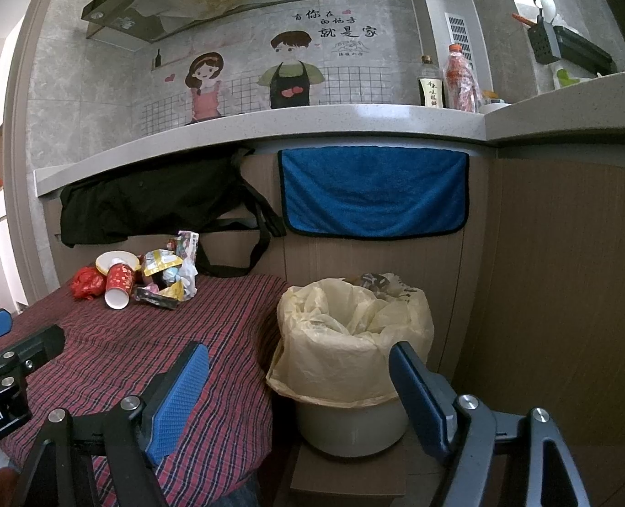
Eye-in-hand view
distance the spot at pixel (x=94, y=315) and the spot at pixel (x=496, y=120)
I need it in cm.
80.6 centimeters

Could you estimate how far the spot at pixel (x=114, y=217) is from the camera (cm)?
60.2 centimeters

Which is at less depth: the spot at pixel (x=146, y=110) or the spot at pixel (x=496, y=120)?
The spot at pixel (x=496, y=120)

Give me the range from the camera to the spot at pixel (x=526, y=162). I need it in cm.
32.3 centimeters

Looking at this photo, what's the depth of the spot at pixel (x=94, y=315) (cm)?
40.6 centimeters

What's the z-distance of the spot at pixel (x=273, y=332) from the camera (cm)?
47.7 centimeters

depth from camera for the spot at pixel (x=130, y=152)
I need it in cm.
53.5 centimeters

